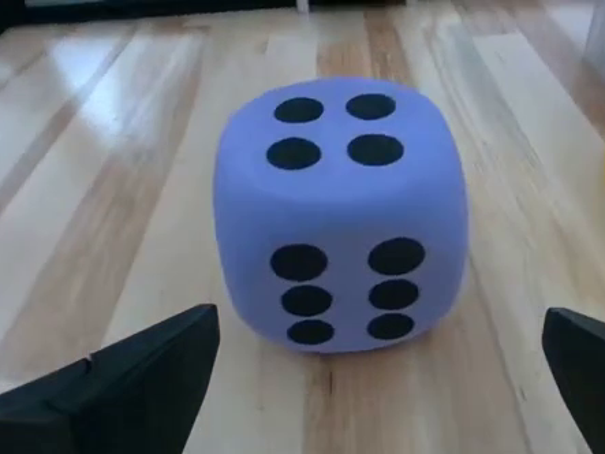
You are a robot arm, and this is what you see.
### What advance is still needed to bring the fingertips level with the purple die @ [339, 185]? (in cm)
2.8 cm.

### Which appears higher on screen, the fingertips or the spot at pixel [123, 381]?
The fingertips.

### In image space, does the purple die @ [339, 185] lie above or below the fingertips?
Above.

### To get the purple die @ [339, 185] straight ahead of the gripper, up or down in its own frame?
Up.

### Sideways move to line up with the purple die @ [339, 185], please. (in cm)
Left: 1.1 cm.

